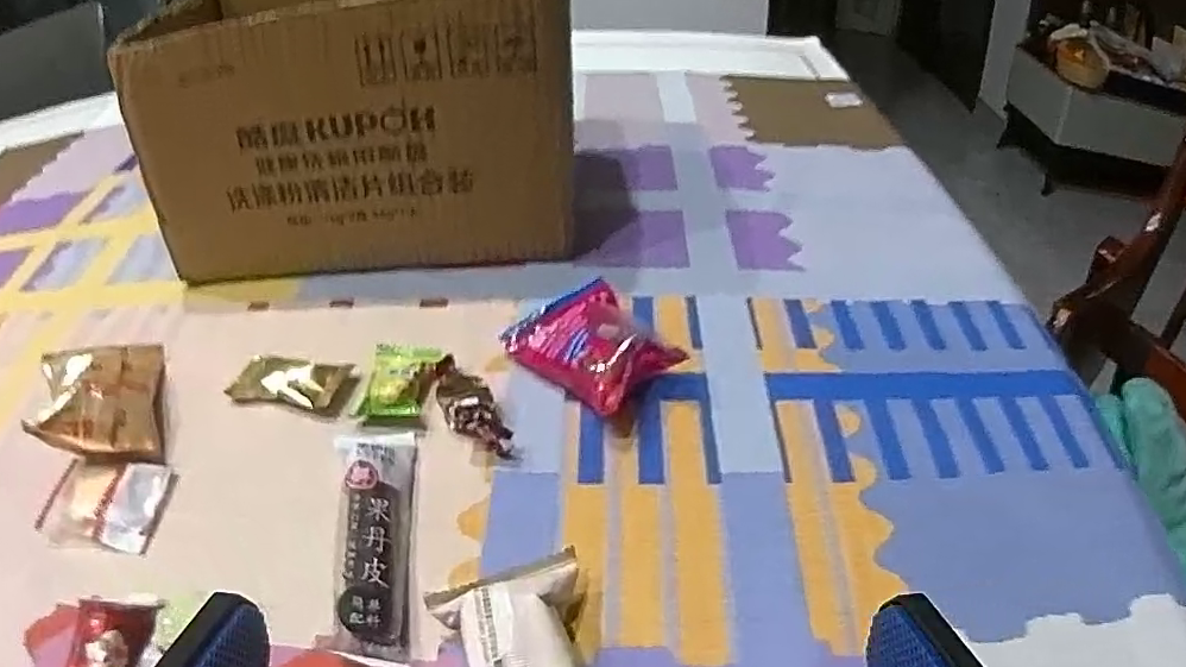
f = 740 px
Question: So between the pink bag seen at [588, 353] and the open cardboard box seen at [357, 115], which one is the smaller item in reality?
Answer: The pink bag

Question: If the white packet seen at [523, 662] marks the destination, how far should the pink bag seen at [588, 353] travel left/right, up/down and forward/back as the camera sees it?
Answer: Left by 21 millimetres / down by 89 millimetres / back by 100 millimetres

Question: Taking the colourful patchwork cloth seen at [796, 514] as reference, does the pink bag seen at [588, 353] lie to the right or left of it in the picture?
Answer: Left

Question: With the wrist camera held in place, toward which side should the open cardboard box seen at [357, 115] be moved to centre it horizontally in the image?
Answer: Right

Question: Is the colourful patchwork cloth seen at [796, 514] sitting left or right of the long black bar in the photo?
Answer: Right

Question: Relative to where the white packet is in the frame, is the open cardboard box seen at [357, 115] up or down?
Answer: Up

Question: Toward the white packet: does the open cardboard box seen at [357, 115] go closer to the camera or farther from the camera?
Answer: Closer

Question: Given the long black bar, is the pink bag seen at [588, 353] down or up from it in the picture?
Answer: Up

